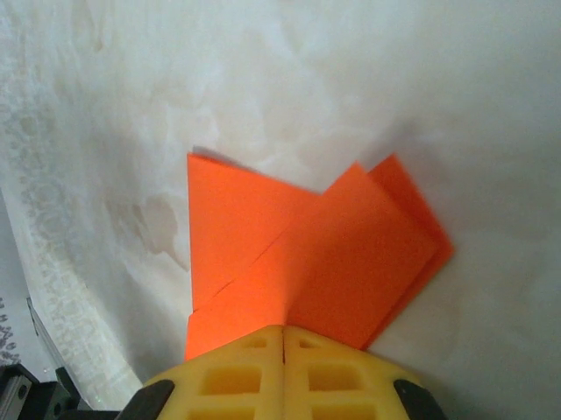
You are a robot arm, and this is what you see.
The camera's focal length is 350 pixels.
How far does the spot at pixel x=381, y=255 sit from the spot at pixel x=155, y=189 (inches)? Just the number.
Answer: 3.7
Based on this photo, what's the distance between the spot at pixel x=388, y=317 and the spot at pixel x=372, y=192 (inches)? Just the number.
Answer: 1.0
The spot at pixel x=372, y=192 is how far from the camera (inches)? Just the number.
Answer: 2.6
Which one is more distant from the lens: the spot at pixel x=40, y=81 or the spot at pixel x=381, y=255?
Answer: spot at pixel x=40, y=81
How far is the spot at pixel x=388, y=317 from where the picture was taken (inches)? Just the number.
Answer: 2.7
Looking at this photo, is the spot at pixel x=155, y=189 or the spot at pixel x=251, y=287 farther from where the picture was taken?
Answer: spot at pixel x=155, y=189
